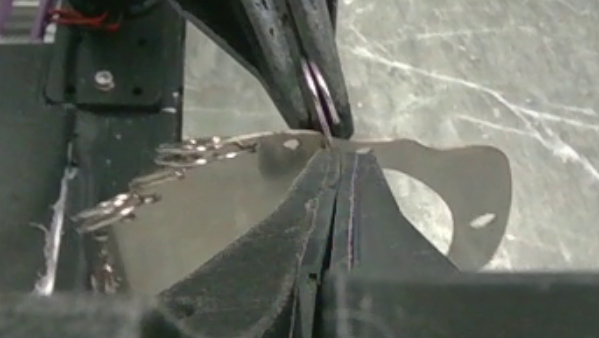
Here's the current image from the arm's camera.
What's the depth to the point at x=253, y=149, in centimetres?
Approximately 16.7 centimetres.
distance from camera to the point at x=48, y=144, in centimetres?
47.2 centimetres, roughly.
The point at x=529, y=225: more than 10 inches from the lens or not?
yes
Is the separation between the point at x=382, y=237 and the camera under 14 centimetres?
yes
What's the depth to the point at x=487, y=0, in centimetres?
58.2 centimetres.
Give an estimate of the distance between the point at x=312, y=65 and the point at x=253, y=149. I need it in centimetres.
Estimated: 2.2 centimetres.
